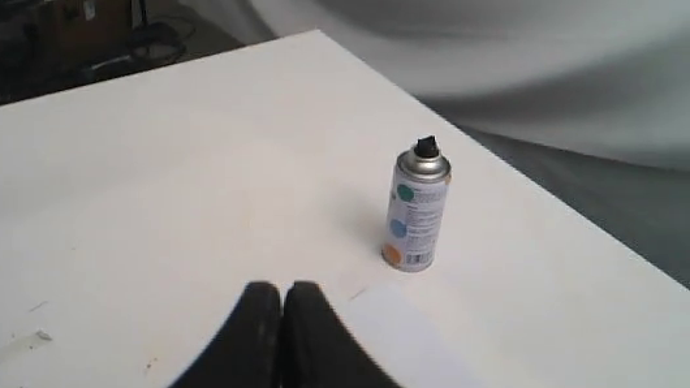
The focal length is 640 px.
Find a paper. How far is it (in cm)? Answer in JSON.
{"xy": [430, 384], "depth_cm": 63.1}
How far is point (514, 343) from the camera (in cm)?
66.9
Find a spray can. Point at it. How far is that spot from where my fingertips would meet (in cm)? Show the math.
Where the fingertips would meet: pixel (280, 362), depth: about 12.0 cm
Spray can: pixel (417, 210), depth: about 69.4 cm
Ahead = object depth - fingertip depth = 69.4 - 12.0 = 57.4 cm
Right of the fingertips: about 15.5 cm
Down from the fingertips: about -0.3 cm
Distance = sqrt(ahead^2 + right^2 + down^2) = sqrt(57.4^2 + 15.5^2 + (-0.3)^2) = 59.5 cm
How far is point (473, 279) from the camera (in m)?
0.74
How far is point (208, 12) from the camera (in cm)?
228.5
